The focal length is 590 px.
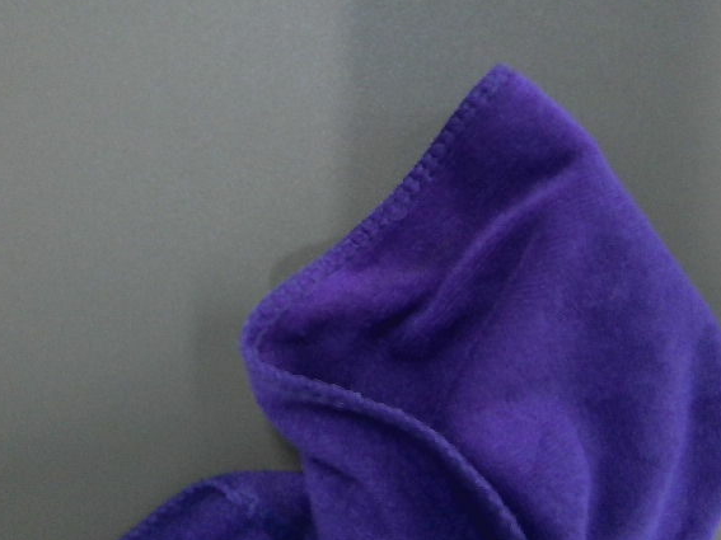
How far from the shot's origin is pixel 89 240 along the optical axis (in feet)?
0.546

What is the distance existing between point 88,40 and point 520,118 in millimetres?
118

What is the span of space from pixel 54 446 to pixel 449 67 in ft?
0.512

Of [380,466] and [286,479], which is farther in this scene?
[286,479]

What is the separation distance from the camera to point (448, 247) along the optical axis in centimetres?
15.4

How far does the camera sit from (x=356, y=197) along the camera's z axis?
16.5cm

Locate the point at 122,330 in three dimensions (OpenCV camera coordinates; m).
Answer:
(-0.067, 0.017, 0.169)

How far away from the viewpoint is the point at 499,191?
14.9 cm

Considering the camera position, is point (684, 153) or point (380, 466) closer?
point (380, 466)

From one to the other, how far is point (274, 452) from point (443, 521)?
57mm

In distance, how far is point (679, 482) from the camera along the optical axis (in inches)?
6.09

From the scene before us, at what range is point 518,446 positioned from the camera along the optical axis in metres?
0.138

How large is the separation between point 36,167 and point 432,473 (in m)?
0.133

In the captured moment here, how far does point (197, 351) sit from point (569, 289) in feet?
0.337

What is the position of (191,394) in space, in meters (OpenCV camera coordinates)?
(-0.049, 0.036, 0.171)

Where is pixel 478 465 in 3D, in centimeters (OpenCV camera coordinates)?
(2.7, 4.5, 13.6)

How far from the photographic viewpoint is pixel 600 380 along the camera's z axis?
144 millimetres

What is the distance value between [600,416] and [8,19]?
188 mm

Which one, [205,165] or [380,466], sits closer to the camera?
[380,466]

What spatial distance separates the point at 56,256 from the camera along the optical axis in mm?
167

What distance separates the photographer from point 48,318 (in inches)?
6.64
